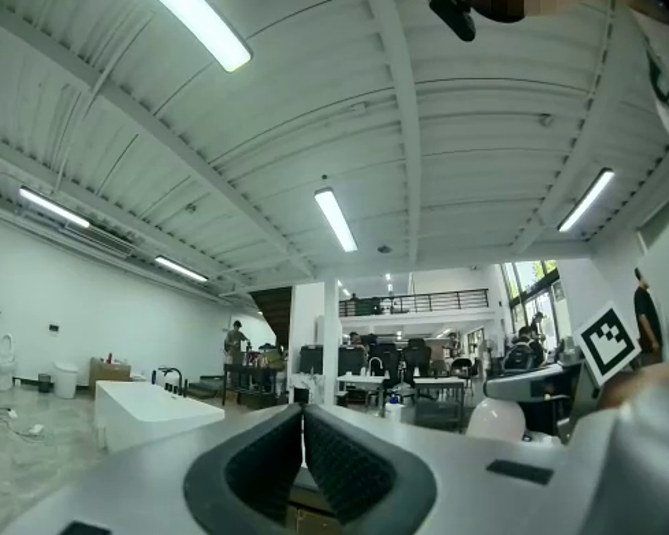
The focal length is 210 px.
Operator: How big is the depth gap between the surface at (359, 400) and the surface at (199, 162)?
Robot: 166 cm
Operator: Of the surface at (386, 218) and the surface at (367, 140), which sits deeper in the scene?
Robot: the surface at (386, 218)
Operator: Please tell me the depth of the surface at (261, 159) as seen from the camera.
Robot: 203 cm
